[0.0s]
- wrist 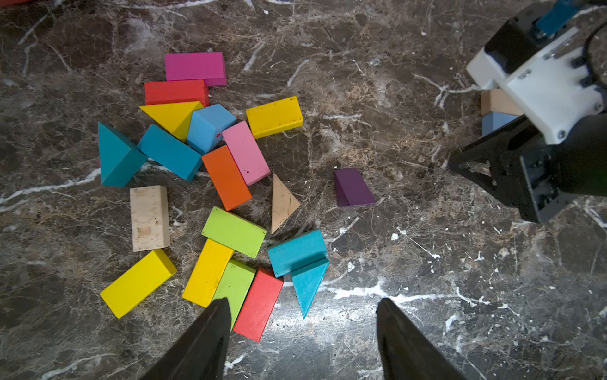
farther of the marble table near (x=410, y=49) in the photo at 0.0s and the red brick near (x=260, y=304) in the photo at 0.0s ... The marble table.
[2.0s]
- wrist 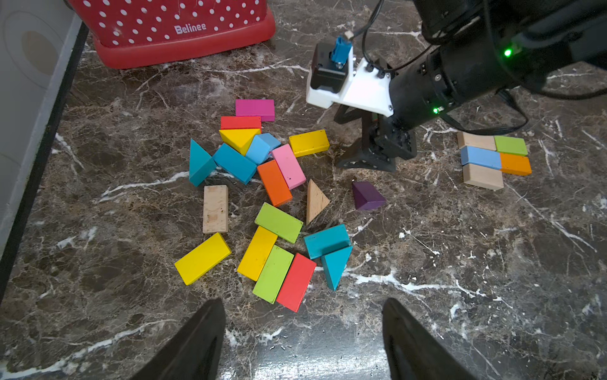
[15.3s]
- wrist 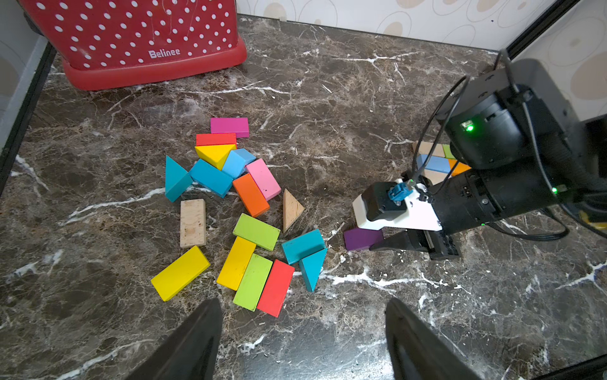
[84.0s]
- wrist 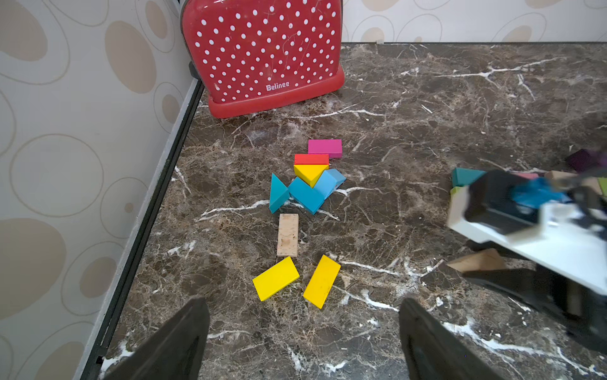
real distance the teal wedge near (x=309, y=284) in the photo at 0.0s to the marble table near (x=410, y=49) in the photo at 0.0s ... 11.8 in.
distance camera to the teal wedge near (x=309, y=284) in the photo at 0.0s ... 8.2 in.
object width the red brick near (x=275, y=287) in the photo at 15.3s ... 1.2 in.
